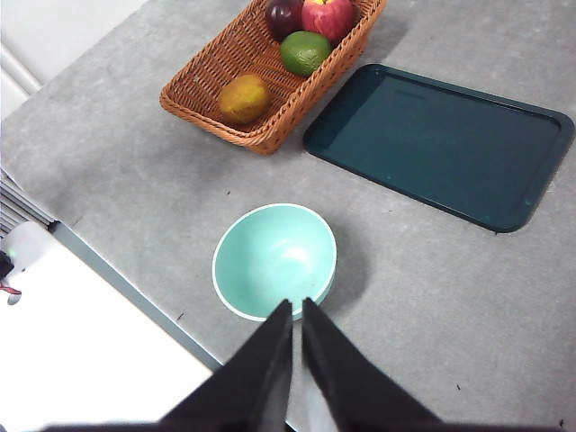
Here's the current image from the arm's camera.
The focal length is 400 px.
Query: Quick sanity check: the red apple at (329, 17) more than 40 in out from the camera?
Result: Nope.
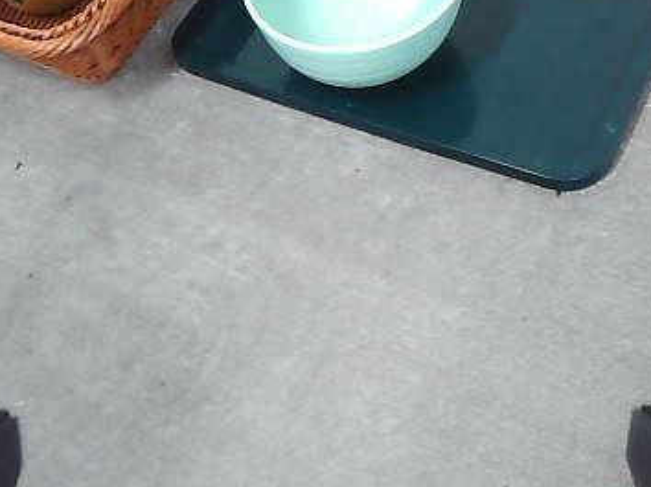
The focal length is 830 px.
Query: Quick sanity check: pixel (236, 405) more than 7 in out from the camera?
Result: Yep.
